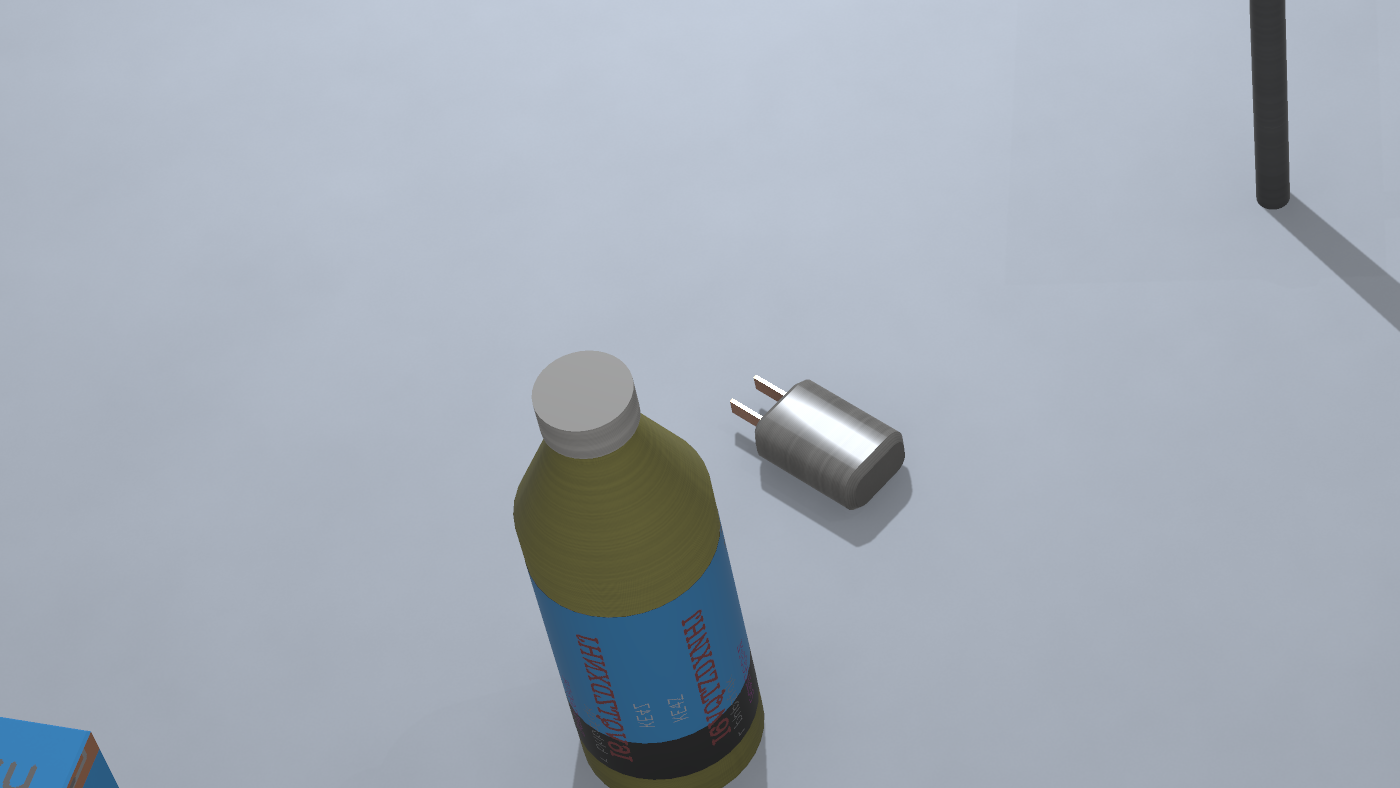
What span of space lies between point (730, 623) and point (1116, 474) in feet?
0.562

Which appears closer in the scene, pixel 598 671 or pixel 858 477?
pixel 598 671

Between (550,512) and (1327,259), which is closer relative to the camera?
(550,512)

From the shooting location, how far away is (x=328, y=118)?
54.36 inches

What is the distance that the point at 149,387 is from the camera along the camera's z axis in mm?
1309

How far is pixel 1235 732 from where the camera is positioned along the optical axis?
1.152 m

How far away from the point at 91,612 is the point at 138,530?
0.036 m

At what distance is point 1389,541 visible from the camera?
3.902 ft

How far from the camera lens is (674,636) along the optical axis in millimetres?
1098

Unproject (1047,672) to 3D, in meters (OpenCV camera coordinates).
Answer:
(0.113, 0.091, 1.176)

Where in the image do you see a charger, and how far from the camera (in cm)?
(825,441), 122.4 cm

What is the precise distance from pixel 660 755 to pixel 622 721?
0.021 m

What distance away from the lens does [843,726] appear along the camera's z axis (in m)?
1.175

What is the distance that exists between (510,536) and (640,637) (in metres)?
0.159

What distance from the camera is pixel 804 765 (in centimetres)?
116.7

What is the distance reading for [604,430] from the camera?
1.041 metres

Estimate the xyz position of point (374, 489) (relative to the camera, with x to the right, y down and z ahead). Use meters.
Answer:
(-0.114, 0.033, 1.264)

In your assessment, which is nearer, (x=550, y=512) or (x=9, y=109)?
(x=550, y=512)
